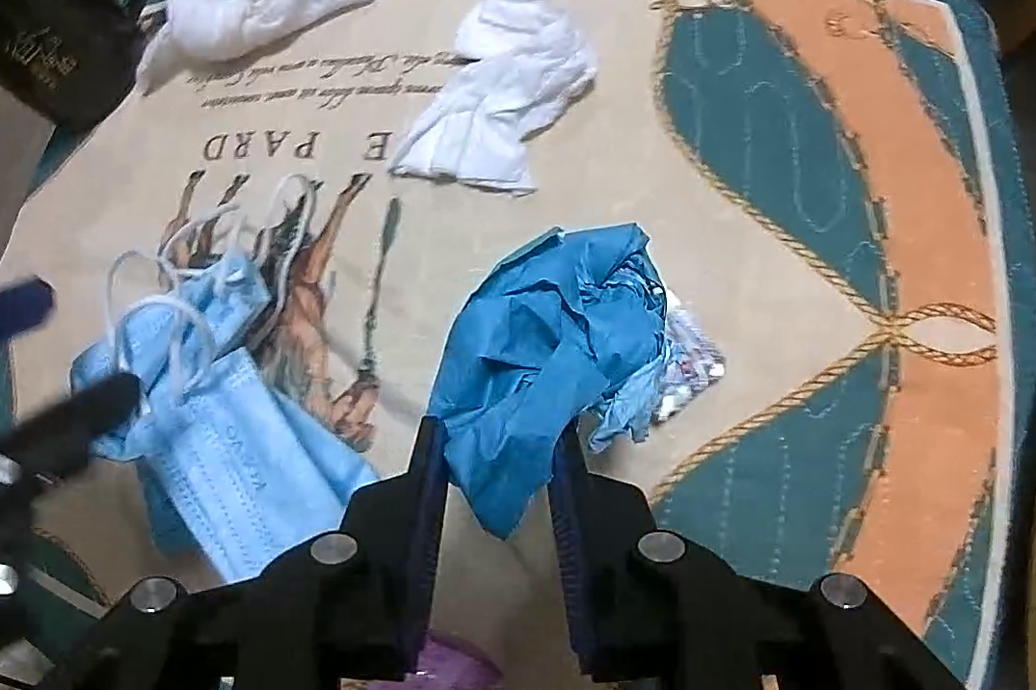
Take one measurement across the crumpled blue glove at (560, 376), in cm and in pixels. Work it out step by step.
Actual size ≈ 4.4 cm
Edge pixels: (485, 277), (601, 430)
Size in the image = √((601 − 485)² + (430 − 277)²) = 192 px
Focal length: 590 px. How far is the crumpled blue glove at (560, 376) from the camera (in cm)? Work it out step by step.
Depth = focal length × actual size / size in the image = 590 × 4.4 / 192 = 13.5 cm
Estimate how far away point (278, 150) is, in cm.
23.9
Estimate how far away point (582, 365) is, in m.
0.121
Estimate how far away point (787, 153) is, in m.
0.198
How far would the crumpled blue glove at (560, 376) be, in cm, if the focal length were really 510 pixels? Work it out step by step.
Depth = focal length × actual size / size in the image = 510 × 4.4 / 192 = 11.7 cm
